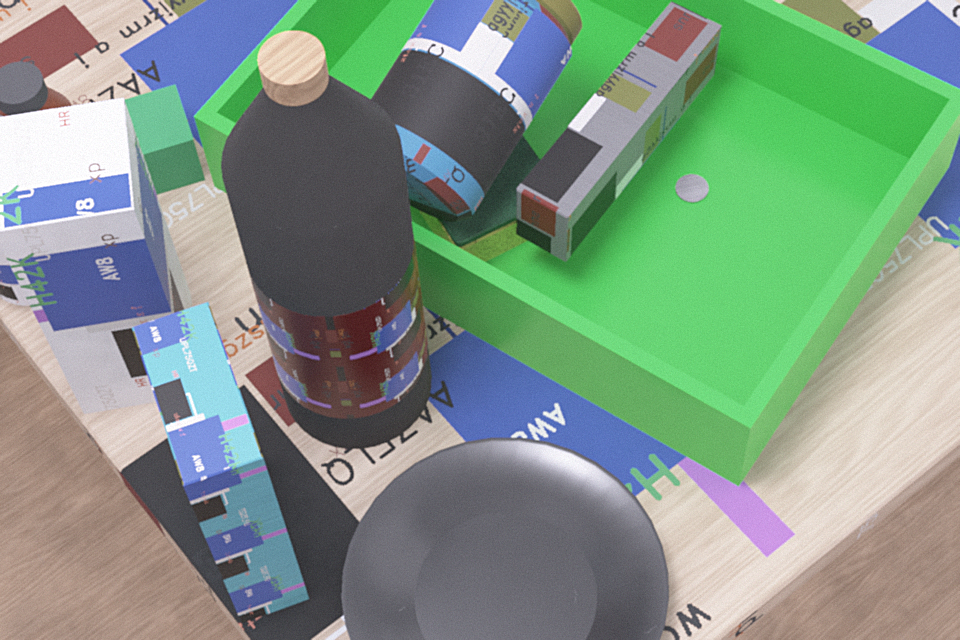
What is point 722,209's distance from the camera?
1138 mm

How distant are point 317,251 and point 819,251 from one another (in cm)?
37.2

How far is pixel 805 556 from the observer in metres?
1.026

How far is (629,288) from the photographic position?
111.3 centimetres

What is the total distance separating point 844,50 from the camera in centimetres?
110.7

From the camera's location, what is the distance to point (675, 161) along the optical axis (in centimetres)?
115.7

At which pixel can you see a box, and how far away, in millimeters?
(616, 131), 1072 millimeters

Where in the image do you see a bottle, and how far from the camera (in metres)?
(330,248), 0.880 metres

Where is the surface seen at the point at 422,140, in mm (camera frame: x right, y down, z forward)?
(-32, -100, 1027)

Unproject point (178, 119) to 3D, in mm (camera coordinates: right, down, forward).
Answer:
(-186, -123, 1136)

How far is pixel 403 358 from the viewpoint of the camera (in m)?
1.006

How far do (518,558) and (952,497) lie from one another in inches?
44.90

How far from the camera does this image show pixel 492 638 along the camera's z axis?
3.298ft

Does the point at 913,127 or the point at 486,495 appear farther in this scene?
the point at 913,127

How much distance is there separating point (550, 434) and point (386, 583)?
0.435 feet

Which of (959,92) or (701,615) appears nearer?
(701,615)

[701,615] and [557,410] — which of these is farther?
[557,410]

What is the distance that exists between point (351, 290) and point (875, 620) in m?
1.219

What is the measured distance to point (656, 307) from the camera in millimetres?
1105
